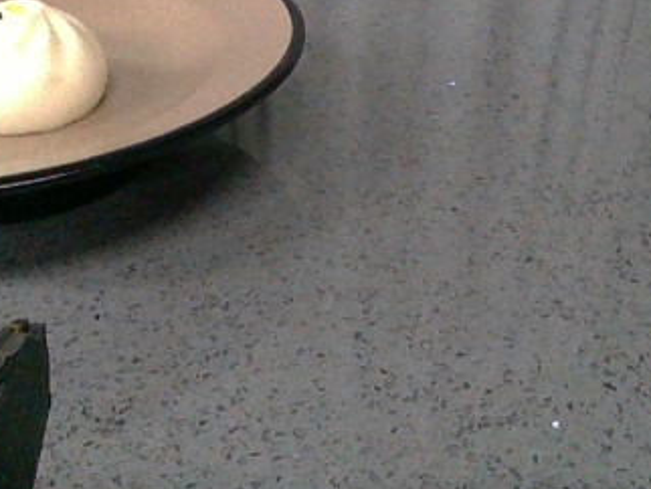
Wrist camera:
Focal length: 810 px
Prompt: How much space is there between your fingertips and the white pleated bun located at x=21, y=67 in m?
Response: About 0.199 meters straight-line.

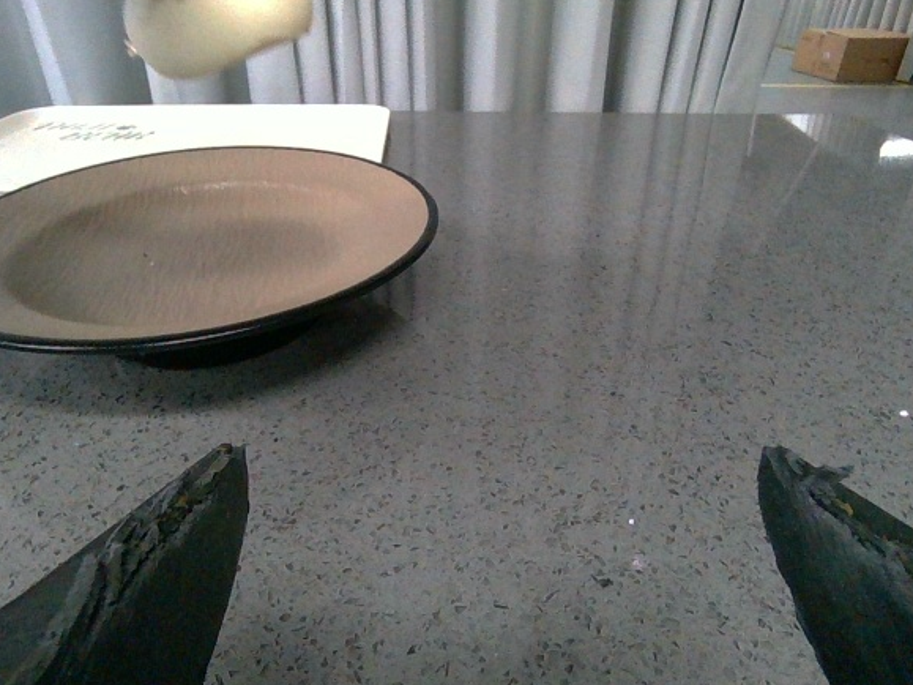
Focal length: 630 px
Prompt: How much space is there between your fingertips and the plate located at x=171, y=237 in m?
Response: About 0.299 meters straight-line.

